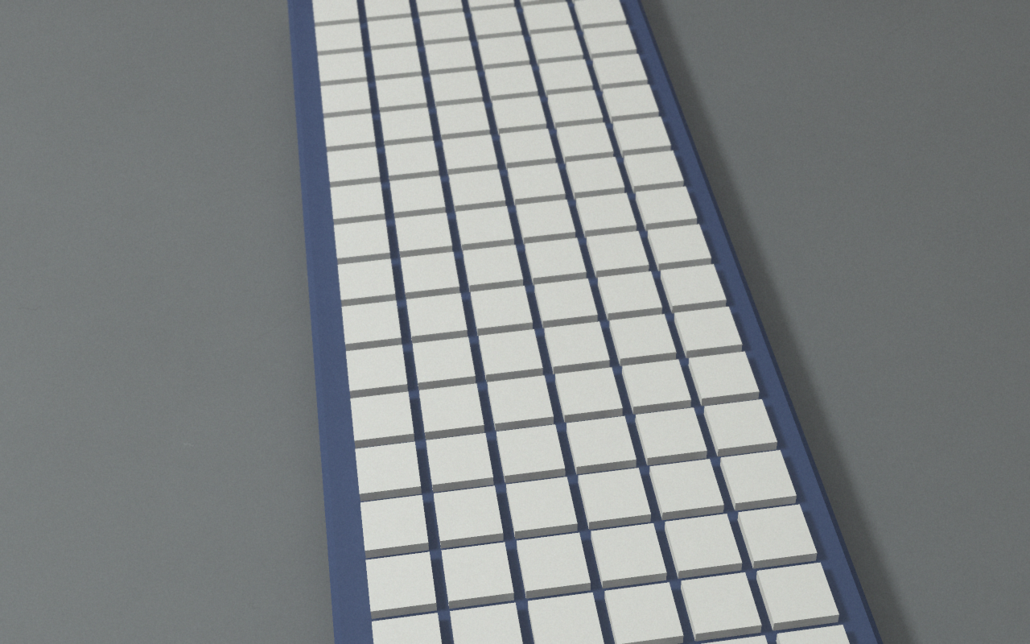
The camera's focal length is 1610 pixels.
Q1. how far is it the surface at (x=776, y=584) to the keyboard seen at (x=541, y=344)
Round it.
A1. about 11 cm

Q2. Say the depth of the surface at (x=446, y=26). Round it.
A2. about 58 cm

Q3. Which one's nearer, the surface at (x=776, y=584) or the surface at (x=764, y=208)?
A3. the surface at (x=776, y=584)

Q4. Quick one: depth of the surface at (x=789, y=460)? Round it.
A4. about 43 cm

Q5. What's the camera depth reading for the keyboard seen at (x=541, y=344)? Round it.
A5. about 46 cm

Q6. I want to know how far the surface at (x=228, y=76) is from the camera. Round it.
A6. about 59 cm

